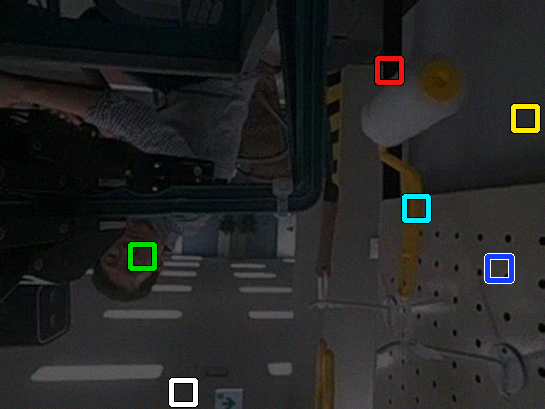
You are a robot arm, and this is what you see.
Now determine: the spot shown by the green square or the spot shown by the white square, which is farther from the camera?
The spot shown by the white square
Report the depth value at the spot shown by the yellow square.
Around 0.302 metres
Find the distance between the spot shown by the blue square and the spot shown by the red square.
Around 0.302 metres
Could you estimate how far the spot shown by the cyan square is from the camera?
Around 0.255 metres
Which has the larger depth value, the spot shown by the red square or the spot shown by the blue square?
The spot shown by the red square
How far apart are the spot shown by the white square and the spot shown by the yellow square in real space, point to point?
Around 3.582 metres
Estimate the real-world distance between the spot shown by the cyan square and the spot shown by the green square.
Around 1.033 metres
